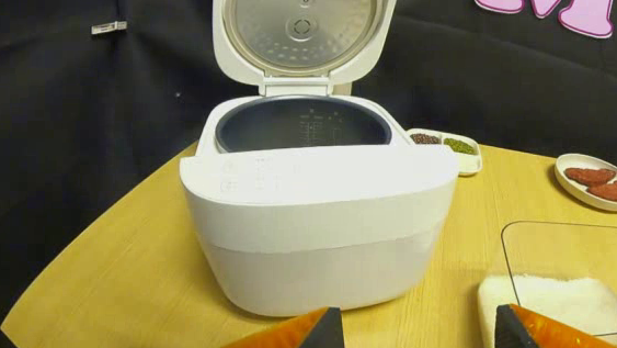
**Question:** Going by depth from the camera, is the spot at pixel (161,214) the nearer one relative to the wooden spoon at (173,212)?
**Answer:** I can't spot any wooden spoon.

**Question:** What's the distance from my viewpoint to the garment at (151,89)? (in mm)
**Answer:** I can't see the garment here.

